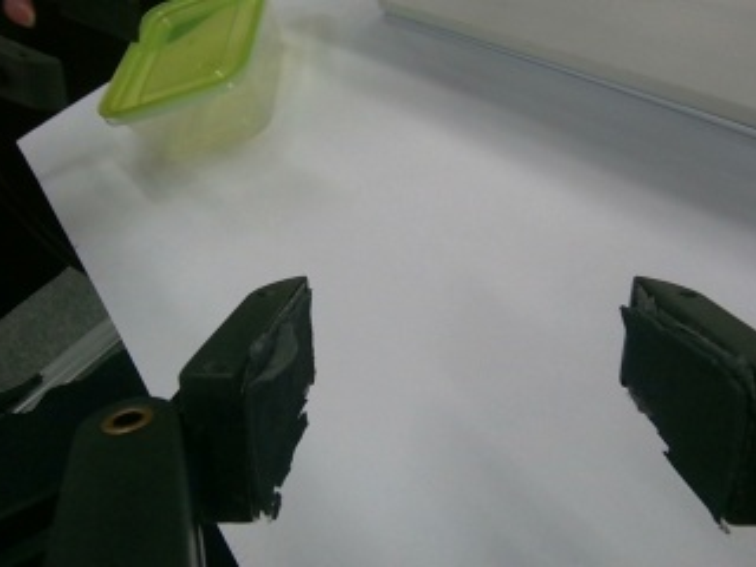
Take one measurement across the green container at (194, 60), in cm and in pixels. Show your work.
Actual size ≈ 11.1 cm
Edges: (112, 81), (277, 81)
Size in the image = 277 − 112 = 165 px
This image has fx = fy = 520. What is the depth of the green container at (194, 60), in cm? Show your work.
Depth = focal length × actual size / size in the image = 520 × 11.1 / 165 = 35.0 cm
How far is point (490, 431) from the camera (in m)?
0.194
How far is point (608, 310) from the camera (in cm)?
20.9
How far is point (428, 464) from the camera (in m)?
0.194
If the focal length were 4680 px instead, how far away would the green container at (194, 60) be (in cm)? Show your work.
Depth = focal length × actual size / size in the image = 4680 × 11.1 / 165 = 314.8 cm
